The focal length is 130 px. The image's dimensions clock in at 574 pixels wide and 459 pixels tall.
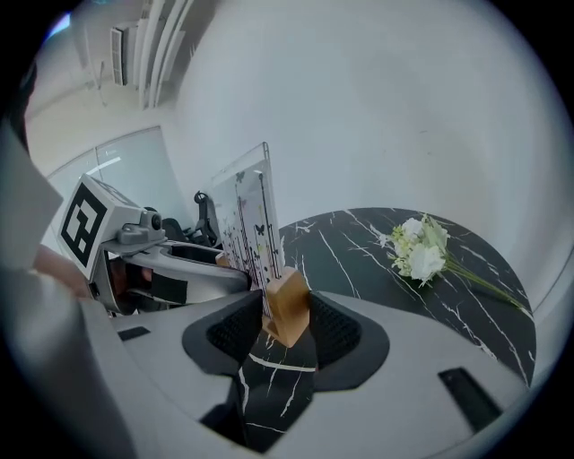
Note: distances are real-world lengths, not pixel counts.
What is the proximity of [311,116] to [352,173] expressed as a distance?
1.047 ft

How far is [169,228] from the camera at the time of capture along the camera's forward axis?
0.75 meters

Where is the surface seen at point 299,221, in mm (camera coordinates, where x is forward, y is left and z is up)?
(615, -55, 23)

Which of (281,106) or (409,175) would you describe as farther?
(281,106)

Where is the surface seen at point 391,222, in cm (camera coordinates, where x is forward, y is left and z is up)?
(38.6, -34.7, 1.4)

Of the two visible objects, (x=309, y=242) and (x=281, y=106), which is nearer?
(x=309, y=242)

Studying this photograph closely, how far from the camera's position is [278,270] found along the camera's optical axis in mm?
86

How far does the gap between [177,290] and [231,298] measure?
40mm

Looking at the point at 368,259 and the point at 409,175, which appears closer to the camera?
the point at 368,259

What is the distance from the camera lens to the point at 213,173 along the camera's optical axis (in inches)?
49.73

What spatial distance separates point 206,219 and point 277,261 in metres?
1.92

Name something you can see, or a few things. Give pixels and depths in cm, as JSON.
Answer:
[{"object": "pane", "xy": [251, 224], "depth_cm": 9.4}]

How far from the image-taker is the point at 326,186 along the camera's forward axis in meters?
0.62

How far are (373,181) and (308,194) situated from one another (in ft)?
1.07

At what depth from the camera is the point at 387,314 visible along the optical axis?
61 mm

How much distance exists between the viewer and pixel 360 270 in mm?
268

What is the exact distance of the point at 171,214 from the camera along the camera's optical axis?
1756mm

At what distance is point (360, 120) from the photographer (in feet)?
1.32
